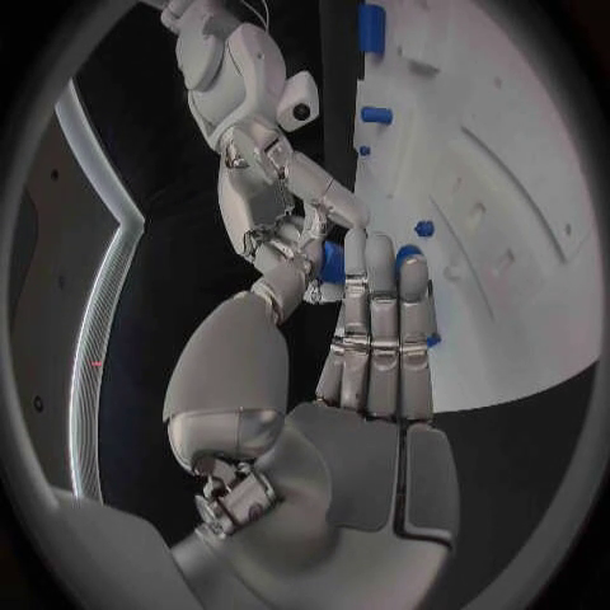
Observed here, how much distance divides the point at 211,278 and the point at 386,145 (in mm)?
940

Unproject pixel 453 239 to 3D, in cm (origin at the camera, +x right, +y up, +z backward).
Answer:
(13.5, 5.0, -12.4)

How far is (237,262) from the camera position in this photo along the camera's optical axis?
883 millimetres

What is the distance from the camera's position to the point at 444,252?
14.0 cm

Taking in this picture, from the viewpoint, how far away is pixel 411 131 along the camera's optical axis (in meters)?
0.134

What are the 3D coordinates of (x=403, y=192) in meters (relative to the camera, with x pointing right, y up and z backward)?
(0.124, 0.120, -0.188)

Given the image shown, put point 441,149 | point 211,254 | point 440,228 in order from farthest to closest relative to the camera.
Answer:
point 211,254
point 440,228
point 441,149

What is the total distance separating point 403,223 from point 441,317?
0.373ft

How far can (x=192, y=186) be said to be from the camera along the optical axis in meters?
1.172

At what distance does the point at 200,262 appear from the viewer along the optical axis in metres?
0.921

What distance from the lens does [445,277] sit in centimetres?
14.4

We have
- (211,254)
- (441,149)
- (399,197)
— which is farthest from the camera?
(211,254)

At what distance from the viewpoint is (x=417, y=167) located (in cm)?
14.6

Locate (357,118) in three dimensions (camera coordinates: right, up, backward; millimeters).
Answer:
(87, 265, -229)

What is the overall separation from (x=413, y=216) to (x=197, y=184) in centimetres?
166.3

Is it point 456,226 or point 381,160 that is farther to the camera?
point 381,160

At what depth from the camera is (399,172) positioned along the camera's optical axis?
0.181 m

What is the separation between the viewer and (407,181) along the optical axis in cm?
17.3

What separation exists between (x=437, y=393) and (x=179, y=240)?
1.469 m

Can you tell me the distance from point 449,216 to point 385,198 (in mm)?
142

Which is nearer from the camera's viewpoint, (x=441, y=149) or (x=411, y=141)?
(x=441, y=149)

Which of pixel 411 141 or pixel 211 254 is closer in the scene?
pixel 411 141
